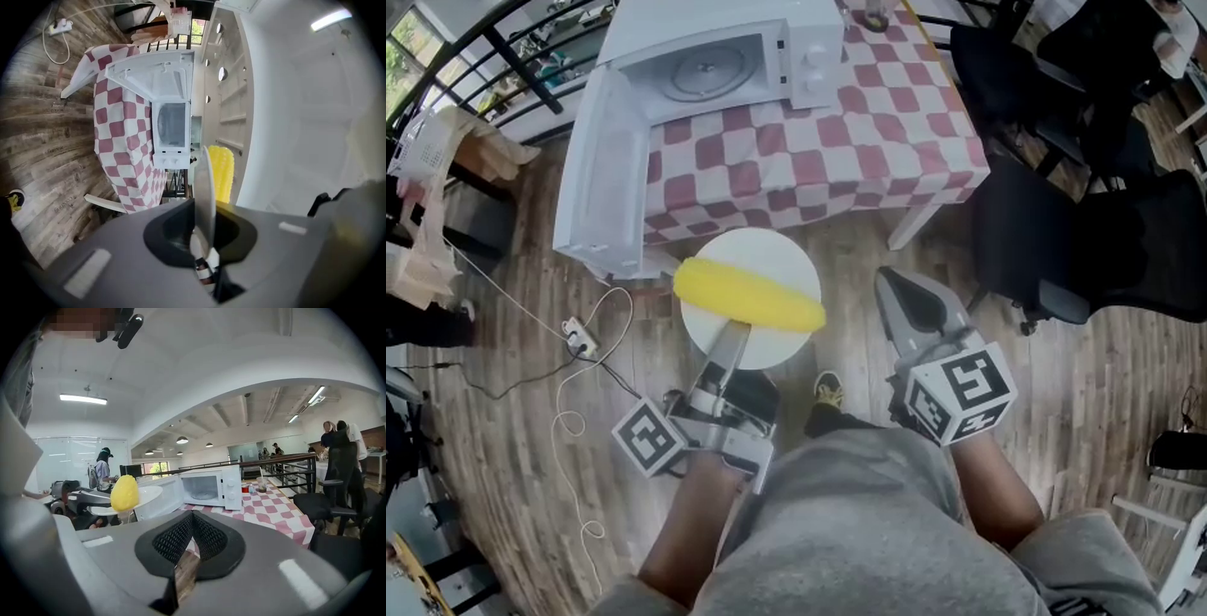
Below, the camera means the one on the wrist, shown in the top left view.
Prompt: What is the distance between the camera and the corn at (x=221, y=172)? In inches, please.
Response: 4.8 in

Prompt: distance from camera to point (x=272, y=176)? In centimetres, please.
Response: 185.9 cm

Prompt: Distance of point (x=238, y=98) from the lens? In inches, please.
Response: 137.5 in

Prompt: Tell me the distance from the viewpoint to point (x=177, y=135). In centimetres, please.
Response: 58.9 cm

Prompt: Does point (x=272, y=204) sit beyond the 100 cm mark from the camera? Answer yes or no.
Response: Yes

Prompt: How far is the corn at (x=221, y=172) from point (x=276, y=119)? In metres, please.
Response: 2.253 m

